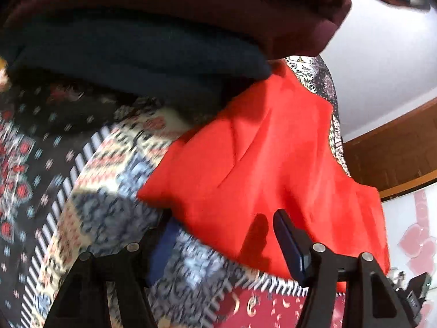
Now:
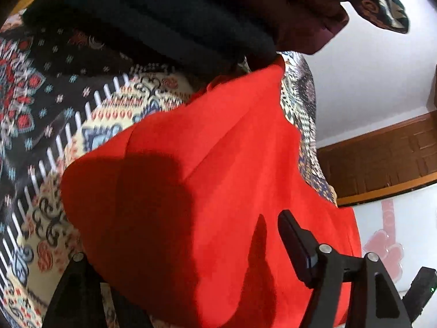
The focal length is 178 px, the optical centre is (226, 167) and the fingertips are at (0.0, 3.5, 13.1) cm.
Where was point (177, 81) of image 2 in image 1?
[164, 118]
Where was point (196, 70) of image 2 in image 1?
[187, 102]
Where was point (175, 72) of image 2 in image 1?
[162, 107]
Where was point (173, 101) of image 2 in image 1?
[160, 145]
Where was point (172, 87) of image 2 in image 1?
[158, 127]
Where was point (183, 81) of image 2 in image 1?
[171, 115]
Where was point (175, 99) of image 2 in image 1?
[162, 142]
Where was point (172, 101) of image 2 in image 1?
[158, 146]
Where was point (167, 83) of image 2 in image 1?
[152, 125]
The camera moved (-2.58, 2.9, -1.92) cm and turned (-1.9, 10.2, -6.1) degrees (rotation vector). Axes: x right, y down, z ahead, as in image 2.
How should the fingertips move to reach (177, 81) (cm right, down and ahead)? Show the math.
Match in image 1: (164, 118)
Lens distortion: significant, but it mostly cancels in the depth
Without the rotation = (164, 118) rotated by (1.9, -10.2, 6.1) degrees = (131, 99)
Shift in x = 131 - 177 = -46 px
Pixels from centre = 131 - 226 = -95 px
Depth = (focal length × move right - pixels from centre × move ahead) / shift = (178 × (-2.58) - (-95) × (-1.92)) / (-46) = (-459.24 - 182.4) / (-46) = -641.64 / (-46) = 13.9 cm
Right of the camera ≈ -4.3 cm
Down from the camera ≈ -7.6 cm
Offset = (right, down, depth) - fingertips = (-4.3, -7.6, 13.9) - (0.0, 3.5, 13.1) = (-4.3, -11.1, 0.8) cm
Between the fingers? no
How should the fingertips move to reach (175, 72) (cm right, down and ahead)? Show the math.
Match in image 1: (162, 107)
Lens distortion: significant, but it mostly cancels in the depth
Without the rotation = (162, 107) rotated by (1.9, -10.2, 6.1) degrees = (130, 86)
Shift in x = 130 - 175 = -45 px
Pixels from centre = 130 - 226 = -96 px
Depth = (focal length × move right - pixels from centre × move ahead) / shift = (178 × (-2.58) - (-96) × (-1.92)) / (-45) = (-459.24 - 184.32) / (-45) = -643.56 / (-45) = 14.3 cm
Right of the camera ≈ -4.7 cm
Down from the camera ≈ -8.8 cm
Offset = (right, down, depth) - fingertips = (-4.7, -8.8, 14.3) - (0.0, 3.5, 13.1) = (-4.7, -12.3, 1.2) cm
Between the fingers? no
